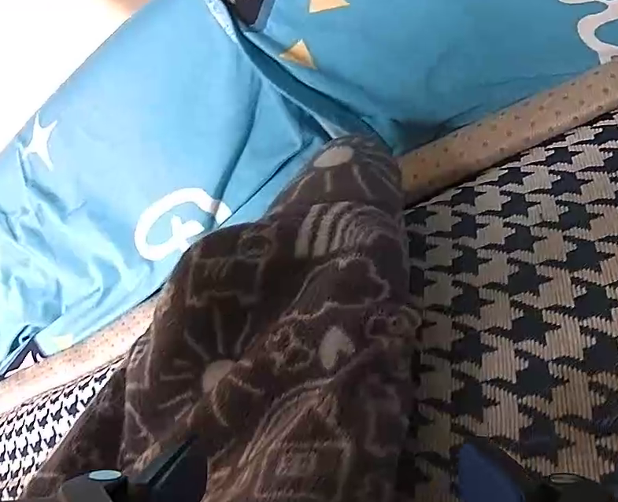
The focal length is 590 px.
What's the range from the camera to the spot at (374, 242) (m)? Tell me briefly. Around 0.211 m.
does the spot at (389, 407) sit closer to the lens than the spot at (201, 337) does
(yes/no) yes
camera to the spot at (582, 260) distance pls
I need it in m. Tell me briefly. Its depth is about 0.193 m.
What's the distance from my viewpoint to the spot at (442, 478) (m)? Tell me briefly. About 0.173 m.
